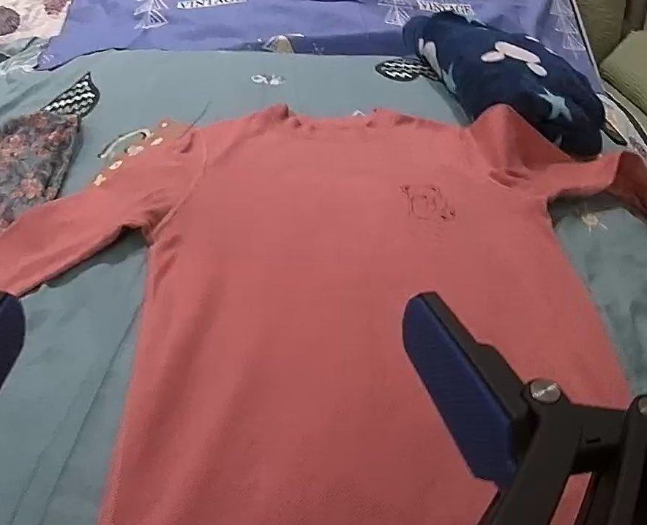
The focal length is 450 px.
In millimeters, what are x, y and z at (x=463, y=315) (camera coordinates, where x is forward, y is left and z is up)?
(336, -109, -44)

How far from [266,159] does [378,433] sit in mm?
296

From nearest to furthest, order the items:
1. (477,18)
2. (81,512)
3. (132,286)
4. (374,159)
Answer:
(81,512) < (132,286) < (374,159) < (477,18)

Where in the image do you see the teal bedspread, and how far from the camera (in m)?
(83, 352), 0.293 m

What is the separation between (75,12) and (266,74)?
716 mm

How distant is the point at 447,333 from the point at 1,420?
306mm

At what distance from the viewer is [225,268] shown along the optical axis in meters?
0.341

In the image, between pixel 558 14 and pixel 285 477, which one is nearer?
pixel 285 477

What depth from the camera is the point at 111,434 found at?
245 millimetres

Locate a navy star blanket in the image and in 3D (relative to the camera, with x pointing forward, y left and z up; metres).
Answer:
[509,73], at (0.508, -0.251, 0.221)

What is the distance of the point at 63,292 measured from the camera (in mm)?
344

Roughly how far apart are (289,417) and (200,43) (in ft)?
2.700

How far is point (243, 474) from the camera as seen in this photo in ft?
0.777

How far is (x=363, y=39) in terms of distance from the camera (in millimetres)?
875

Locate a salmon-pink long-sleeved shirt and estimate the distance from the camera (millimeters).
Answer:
(325, 307), 327 millimeters

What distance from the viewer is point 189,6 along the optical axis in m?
0.905

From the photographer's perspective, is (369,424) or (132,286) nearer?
(369,424)

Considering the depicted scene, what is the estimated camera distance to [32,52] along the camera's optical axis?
2.564 ft

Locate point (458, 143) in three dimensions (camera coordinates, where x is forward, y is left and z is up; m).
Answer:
(0.508, -0.165, 0.132)

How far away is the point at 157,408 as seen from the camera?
0.257 m
